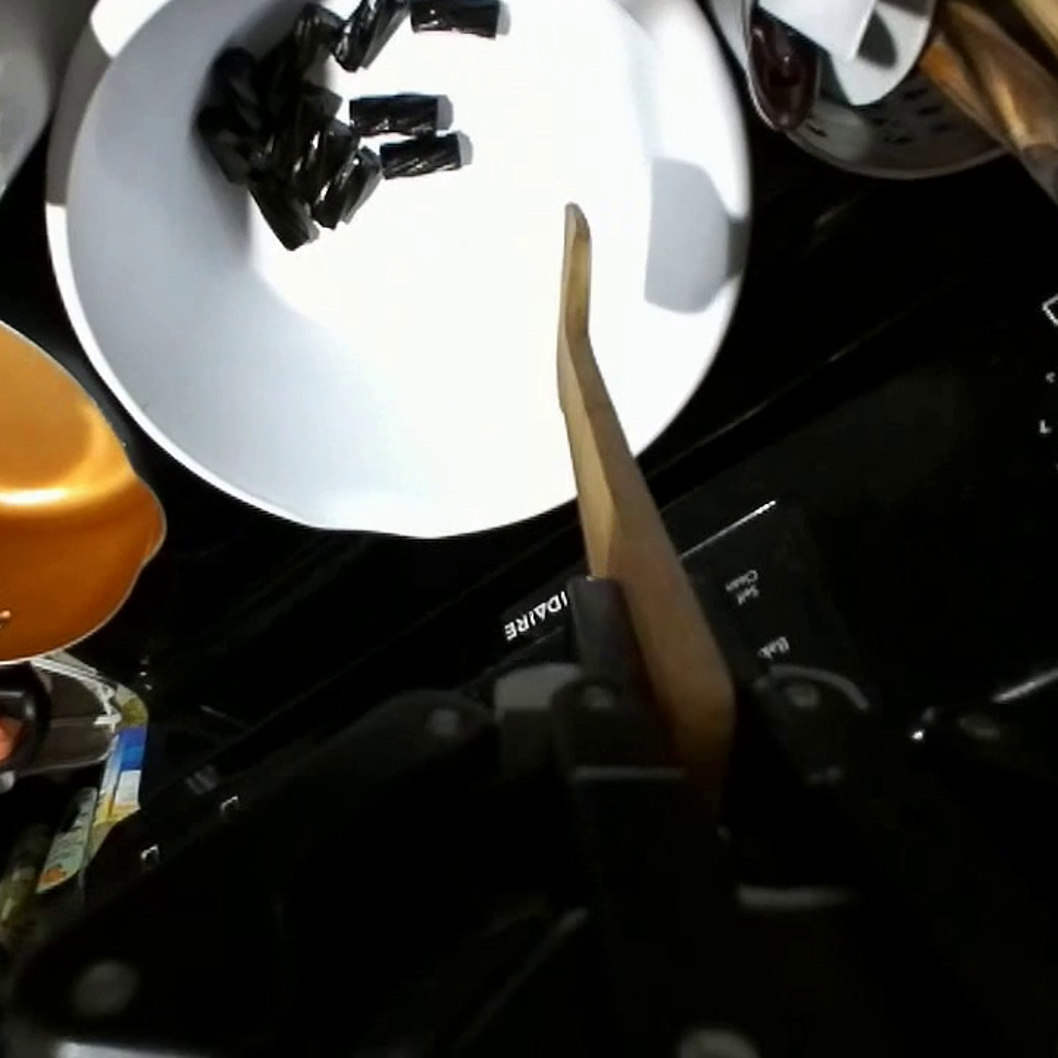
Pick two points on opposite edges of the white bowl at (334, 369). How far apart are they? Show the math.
Actual span ≈ 26.9 cm
Edge pixels: (56, 268), (741, 268)
Span in pixels = 741 - 56 = 685 px
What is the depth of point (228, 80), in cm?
46.5
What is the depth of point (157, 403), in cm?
47.5
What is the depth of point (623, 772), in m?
0.105
